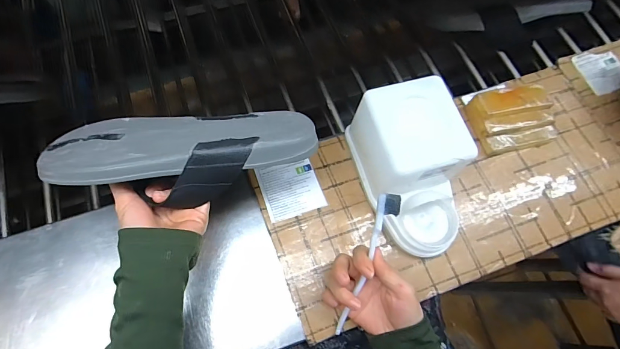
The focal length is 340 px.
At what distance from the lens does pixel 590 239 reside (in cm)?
60.7

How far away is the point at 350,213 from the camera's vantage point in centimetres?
44.7

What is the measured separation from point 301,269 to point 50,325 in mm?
302

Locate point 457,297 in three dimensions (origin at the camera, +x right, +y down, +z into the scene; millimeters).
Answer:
(474, 403, 1160)

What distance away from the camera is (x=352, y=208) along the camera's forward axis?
45.4 cm

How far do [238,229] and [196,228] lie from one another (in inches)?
4.77

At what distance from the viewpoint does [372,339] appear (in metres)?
0.386

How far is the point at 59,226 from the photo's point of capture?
0.409m

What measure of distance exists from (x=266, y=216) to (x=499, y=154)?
0.331 meters

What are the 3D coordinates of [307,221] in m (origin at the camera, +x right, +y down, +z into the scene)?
(-0.004, 0.061, 0.439)

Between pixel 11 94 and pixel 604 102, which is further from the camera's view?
pixel 604 102

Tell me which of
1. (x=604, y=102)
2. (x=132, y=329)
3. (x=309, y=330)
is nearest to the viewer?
(x=132, y=329)

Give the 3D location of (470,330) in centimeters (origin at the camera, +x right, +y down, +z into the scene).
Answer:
(50.8, 50.0, 114.1)

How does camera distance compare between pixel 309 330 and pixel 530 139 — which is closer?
pixel 309 330

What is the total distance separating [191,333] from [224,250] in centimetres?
10.2

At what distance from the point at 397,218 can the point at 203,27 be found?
2.275 feet

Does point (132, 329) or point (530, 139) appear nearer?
point (132, 329)

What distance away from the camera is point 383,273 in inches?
14.26

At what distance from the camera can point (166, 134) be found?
0.311m

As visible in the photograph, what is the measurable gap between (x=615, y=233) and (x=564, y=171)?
175mm

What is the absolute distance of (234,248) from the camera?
1.606 ft

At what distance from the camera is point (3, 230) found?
17.54 inches

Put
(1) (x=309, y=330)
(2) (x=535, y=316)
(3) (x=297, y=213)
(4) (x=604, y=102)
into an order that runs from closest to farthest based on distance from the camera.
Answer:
(1) (x=309, y=330), (3) (x=297, y=213), (4) (x=604, y=102), (2) (x=535, y=316)
